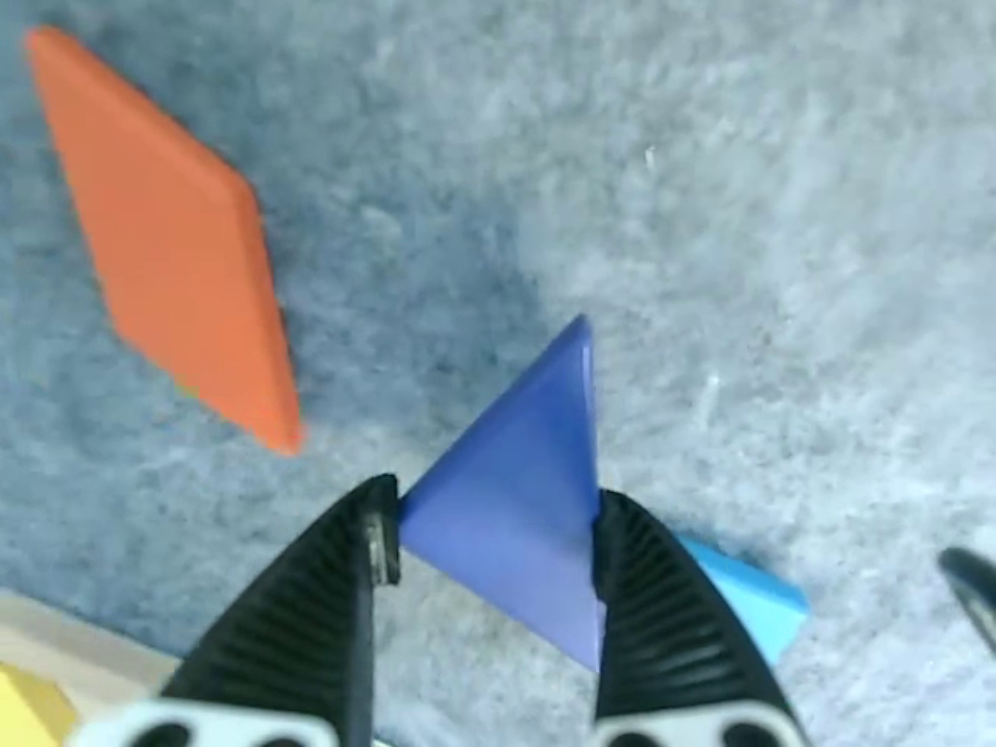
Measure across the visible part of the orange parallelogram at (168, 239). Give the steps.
Real size ~ 2.7 cm
Edges: (94, 264), (258, 210)
Size in pixels = sqrt((258 - 94)**2 + (264 - 210)**2) = 173 px
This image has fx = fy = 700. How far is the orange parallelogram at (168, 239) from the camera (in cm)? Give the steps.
Depth = focal length * real size / size in pixels = 700 * 2.7 / 173 = 10.9 cm
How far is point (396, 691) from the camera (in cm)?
16.3
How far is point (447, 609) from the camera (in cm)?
15.3
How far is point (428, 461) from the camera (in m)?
0.14
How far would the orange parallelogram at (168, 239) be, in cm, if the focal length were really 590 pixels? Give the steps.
Depth = focal length * real size / size in pixels = 590 * 2.7 / 173 = 9.2 cm
